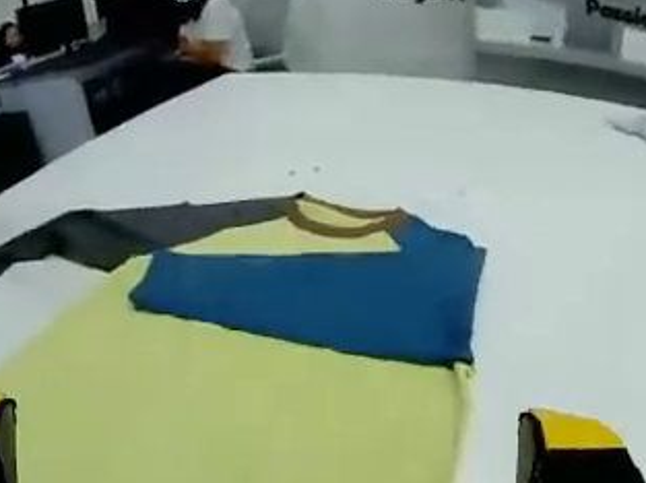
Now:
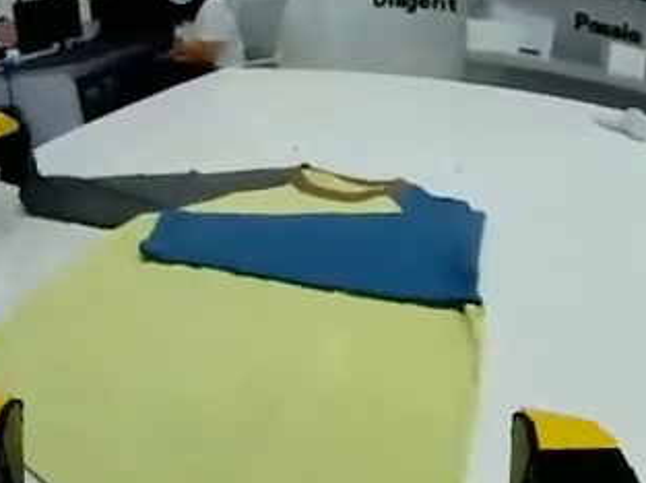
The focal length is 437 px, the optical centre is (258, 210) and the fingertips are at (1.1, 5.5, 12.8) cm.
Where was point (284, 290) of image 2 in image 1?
[273, 345]
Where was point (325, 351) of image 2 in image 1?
[309, 415]
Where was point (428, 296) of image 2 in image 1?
[418, 353]
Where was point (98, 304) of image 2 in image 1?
[91, 358]
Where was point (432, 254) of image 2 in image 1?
[425, 303]
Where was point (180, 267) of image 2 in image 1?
[170, 318]
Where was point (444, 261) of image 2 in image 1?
[438, 311]
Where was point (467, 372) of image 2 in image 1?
[450, 440]
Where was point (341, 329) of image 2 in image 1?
[328, 389]
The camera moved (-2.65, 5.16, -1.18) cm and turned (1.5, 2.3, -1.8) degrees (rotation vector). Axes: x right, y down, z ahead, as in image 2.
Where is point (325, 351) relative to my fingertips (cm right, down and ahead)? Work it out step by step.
Match in image 1: (309, 415)
Lens distortion: too large to triangulate
Estimated depth ≈ 27.8 cm
Right of the camera ≈ 4.4 cm
Down from the camera ≈ 9.4 cm
From the fingertips = (right, down, depth) - fingertips = (4.4, 9.4, 27.8) - (1.1, 5.5, 12.8) = (3.3, 3.9, 15.0) cm
Between the fingers? no
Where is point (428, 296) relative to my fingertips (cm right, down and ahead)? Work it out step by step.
Match in image 1: (418, 353)
Lens distortion: too large to triangulate
Estimated depth ≈ 30.8 cm
Right of the camera ≈ 12.8 cm
Down from the camera ≈ 6.5 cm
From the fingertips = (right, down, depth) - fingertips = (12.8, 6.5, 30.8) - (1.1, 5.5, 12.8) = (11.7, 1.0, 18.0) cm
Between the fingers? no
